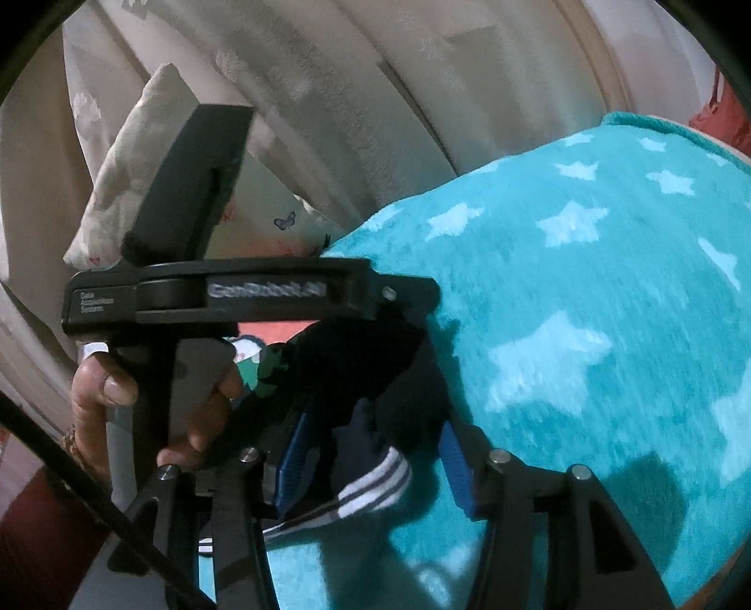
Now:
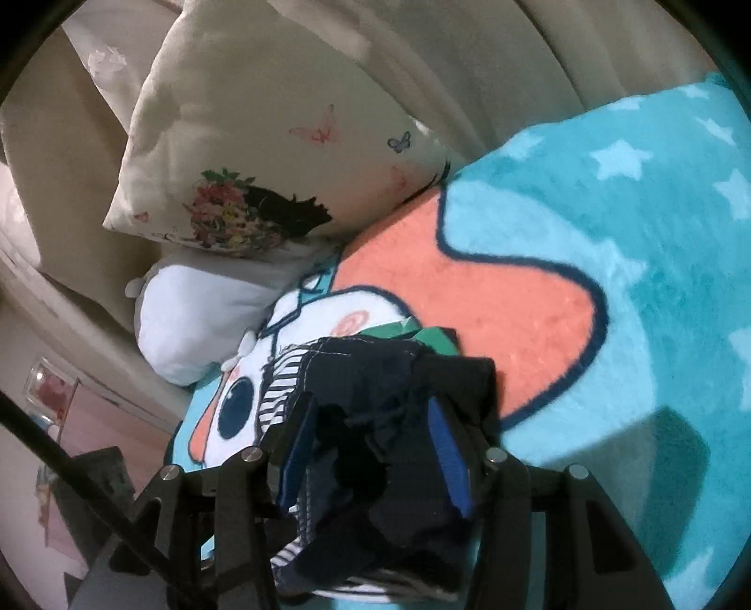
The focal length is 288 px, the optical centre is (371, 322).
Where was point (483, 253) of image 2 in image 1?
hidden
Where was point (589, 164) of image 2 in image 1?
[425, 230]
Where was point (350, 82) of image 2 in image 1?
[249, 172]
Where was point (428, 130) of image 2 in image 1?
[312, 209]
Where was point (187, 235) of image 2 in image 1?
hidden
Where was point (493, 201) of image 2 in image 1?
hidden
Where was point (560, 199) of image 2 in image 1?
[389, 264]
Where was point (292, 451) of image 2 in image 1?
on the gripper
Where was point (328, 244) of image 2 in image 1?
hidden
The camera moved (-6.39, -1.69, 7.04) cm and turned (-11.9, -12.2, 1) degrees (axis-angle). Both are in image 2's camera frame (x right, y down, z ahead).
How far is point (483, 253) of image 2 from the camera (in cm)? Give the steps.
Same point in image 1: hidden, so can't triangulate
Depth by eye ≈ 18.0 cm
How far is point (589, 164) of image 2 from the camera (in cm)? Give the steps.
Same point in image 1: (425, 230)
Lens distortion: too large to triangulate
Depth by eye ≈ 14.2 cm
